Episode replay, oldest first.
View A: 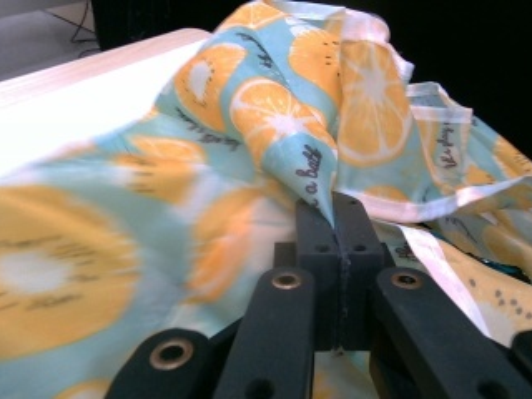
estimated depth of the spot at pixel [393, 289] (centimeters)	6.8
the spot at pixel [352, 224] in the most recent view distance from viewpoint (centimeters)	9.0
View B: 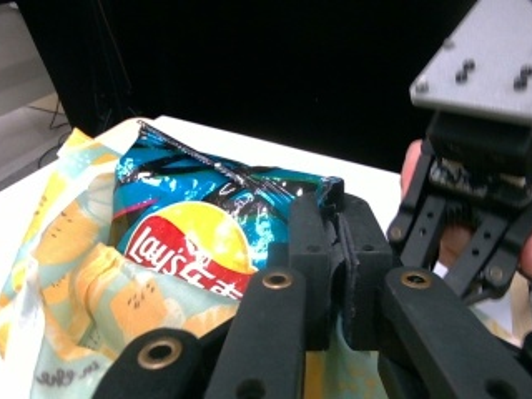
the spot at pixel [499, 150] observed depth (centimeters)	13.1
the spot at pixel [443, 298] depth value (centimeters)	6.3
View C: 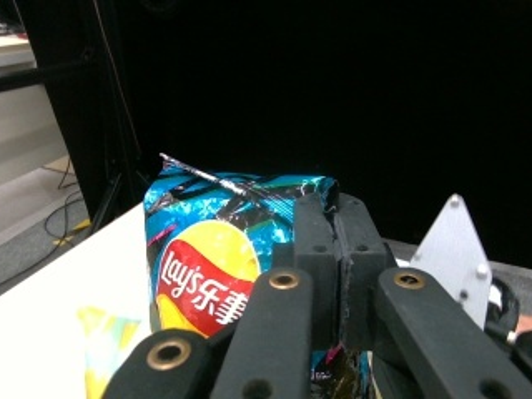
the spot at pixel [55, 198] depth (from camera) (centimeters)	187.8
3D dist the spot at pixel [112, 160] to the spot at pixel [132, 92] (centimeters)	29.5
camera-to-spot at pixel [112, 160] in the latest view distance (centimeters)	150.3
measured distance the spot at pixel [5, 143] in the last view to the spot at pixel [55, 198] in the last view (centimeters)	42.2
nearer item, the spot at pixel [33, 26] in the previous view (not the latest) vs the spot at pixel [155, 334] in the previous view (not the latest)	spot at pixel [155, 334] in the previous view (not the latest)
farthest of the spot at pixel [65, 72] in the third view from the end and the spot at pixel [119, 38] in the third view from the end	spot at pixel [119, 38] in the third view from the end
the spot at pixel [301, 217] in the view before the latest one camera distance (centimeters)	9.6
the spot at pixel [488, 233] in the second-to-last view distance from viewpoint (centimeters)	15.6
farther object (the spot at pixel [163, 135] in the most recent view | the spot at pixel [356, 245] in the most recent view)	spot at pixel [163, 135] in the most recent view
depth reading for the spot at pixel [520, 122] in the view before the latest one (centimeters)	11.8
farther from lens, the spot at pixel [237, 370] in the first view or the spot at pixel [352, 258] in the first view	spot at pixel [352, 258] in the first view
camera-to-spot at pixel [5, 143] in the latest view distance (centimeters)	151.7
